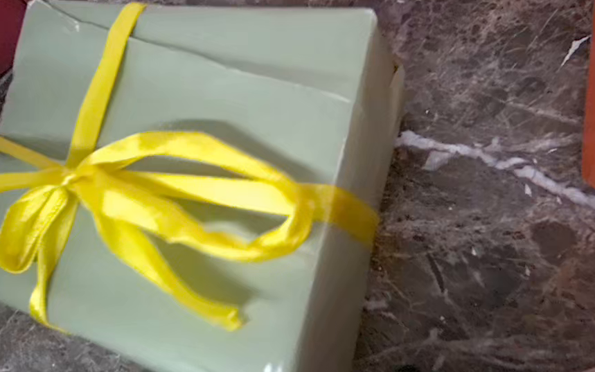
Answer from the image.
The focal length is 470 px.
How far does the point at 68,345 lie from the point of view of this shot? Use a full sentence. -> Measured from the camera, the point at 68,345 is 253 mm away.
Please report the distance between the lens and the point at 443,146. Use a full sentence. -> The distance from the camera to the point at 443,146 comes out to 212 mm.
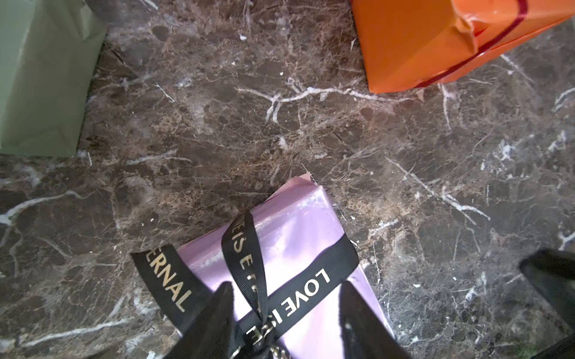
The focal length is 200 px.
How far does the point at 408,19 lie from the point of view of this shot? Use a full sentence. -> Measured from the camera, the point at 408,19 is 183 mm away.
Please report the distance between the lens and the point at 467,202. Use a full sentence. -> The distance from the camera to the point at 467,202 comes out to 270 mm.
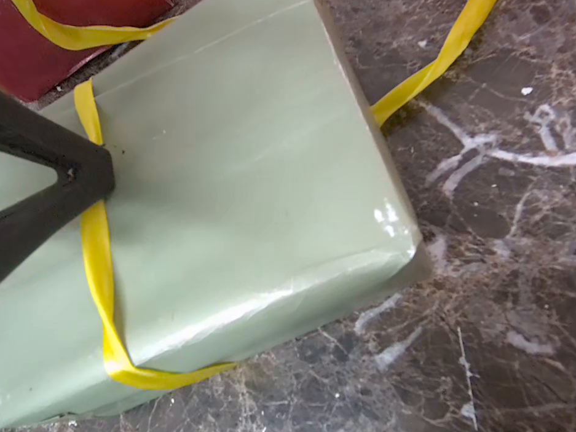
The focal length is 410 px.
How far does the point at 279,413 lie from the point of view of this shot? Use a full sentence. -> Measured from the camera, the point at 279,413 is 178 mm away.
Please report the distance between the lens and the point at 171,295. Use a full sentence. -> The distance from the camera to the point at 171,295 comes out to 142 mm.
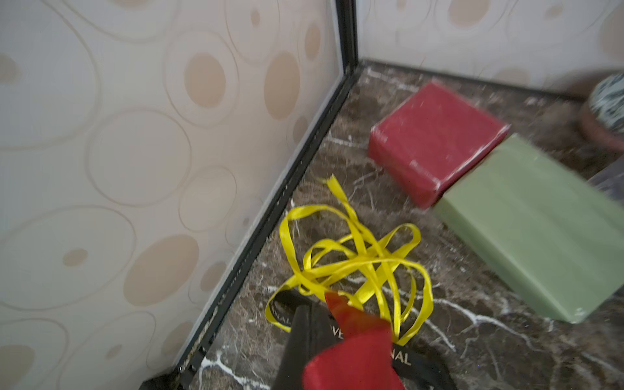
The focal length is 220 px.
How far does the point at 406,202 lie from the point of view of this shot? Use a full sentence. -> Measured from the camera, the point at 406,202 is 362 mm away.
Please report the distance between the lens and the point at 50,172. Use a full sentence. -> The distance from the camera to the point at 50,172 comes out to 181 mm.
